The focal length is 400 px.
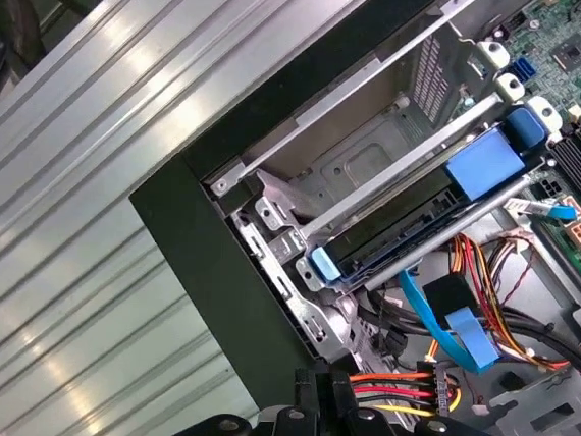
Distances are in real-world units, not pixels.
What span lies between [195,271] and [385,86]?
186 millimetres

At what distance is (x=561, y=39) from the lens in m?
0.298

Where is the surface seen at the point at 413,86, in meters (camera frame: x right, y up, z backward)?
(0.089, 0.096, -0.294)

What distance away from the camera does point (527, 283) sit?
0.306 m

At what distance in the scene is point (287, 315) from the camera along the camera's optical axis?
18.3 cm

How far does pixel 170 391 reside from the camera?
1.256 feet

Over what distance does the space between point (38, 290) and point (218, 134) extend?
349mm

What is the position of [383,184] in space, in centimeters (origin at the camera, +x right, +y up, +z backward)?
(4.4, 1.6, -19.0)

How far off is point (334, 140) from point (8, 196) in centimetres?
35.8

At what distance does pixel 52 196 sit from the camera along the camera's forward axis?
42.1cm

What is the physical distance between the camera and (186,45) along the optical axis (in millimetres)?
389

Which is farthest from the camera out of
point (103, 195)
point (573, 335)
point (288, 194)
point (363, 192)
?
point (103, 195)

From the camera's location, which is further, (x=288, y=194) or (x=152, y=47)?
(x=152, y=47)

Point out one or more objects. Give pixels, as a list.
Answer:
- cables (397, 382)

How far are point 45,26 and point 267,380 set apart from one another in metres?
1.627

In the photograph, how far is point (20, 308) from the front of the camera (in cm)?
42.6

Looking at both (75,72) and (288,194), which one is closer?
(288,194)

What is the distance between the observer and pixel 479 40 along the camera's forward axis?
30.9cm
